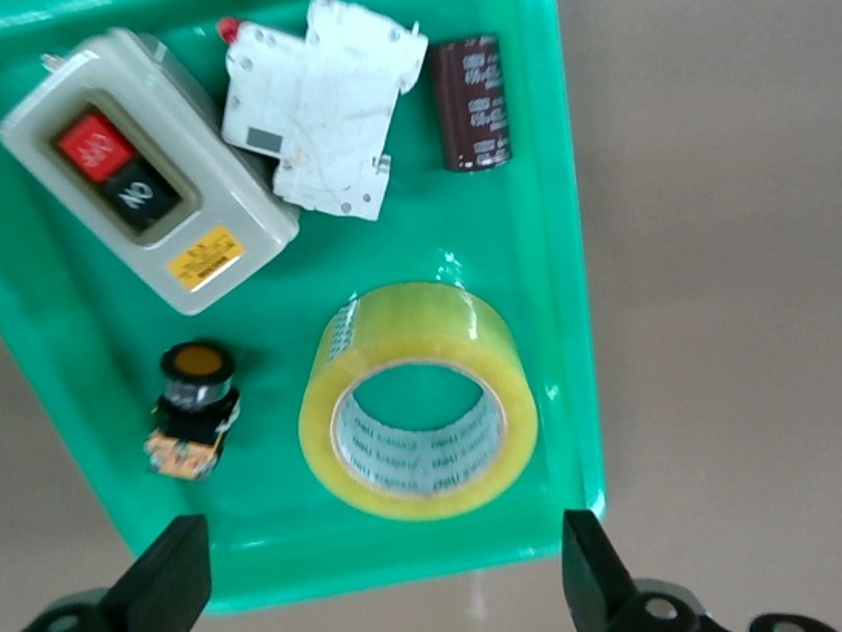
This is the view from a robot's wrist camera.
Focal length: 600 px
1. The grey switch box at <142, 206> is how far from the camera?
The depth is 8.7 inches.
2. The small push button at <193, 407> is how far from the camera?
The depth is 11.3 inches.
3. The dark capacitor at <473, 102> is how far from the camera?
The depth is 9.1 inches.
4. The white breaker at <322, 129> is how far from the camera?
The depth is 9.0 inches.
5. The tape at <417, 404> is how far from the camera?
The depth is 13.0 inches.
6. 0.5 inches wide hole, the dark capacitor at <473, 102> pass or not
no
